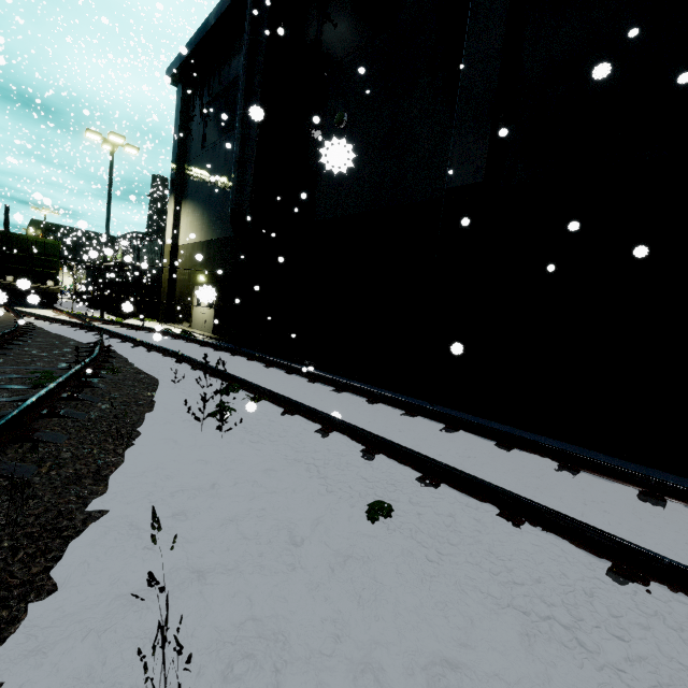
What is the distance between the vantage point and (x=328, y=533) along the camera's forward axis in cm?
282

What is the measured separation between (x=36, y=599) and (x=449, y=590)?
2.51m

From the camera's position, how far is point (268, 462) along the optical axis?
13.1 ft

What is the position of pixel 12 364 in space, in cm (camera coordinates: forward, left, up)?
(666, 642, -41)

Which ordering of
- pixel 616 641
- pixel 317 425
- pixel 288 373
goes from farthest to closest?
1. pixel 288 373
2. pixel 317 425
3. pixel 616 641

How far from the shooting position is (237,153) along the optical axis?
489 inches

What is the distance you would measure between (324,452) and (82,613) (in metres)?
2.72

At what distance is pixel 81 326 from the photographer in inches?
491

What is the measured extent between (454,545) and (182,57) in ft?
86.8

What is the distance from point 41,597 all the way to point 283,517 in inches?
61.9

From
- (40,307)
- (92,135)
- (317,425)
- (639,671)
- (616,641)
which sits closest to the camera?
(639,671)

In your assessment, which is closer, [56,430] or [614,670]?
[614,670]

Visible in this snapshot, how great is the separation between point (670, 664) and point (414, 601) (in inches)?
55.8

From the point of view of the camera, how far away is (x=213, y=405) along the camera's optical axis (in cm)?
582

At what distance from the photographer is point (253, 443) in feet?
14.7

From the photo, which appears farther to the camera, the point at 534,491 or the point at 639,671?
the point at 534,491

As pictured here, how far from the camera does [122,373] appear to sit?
7059 millimetres

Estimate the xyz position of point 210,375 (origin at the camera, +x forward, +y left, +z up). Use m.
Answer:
(7.39, 2.88, -0.68)

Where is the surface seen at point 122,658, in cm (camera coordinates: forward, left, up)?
(168, 108, -153)

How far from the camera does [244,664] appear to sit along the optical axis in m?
1.72

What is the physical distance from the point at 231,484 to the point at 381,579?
1.74 meters

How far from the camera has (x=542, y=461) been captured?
474cm

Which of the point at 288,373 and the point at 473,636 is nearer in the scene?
the point at 473,636
